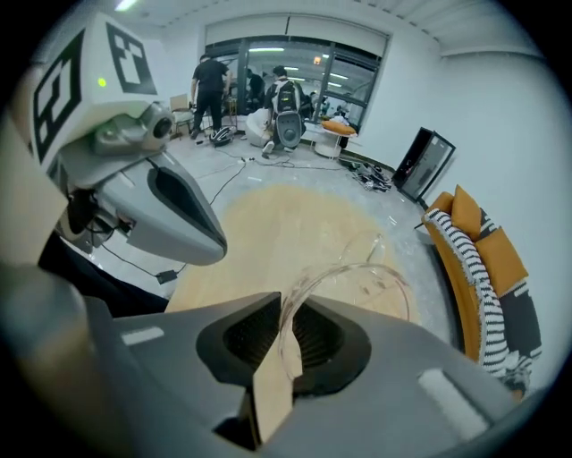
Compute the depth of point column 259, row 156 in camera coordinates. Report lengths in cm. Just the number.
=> 168
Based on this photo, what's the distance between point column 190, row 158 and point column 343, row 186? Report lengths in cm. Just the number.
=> 201
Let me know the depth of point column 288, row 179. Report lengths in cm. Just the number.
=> 137
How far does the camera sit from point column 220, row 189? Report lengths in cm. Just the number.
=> 113
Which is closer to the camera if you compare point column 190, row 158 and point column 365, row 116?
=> point column 190, row 158
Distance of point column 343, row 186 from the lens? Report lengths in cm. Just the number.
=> 144
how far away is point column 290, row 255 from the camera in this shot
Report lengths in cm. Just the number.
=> 29
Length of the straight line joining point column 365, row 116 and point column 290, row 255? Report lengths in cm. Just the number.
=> 286
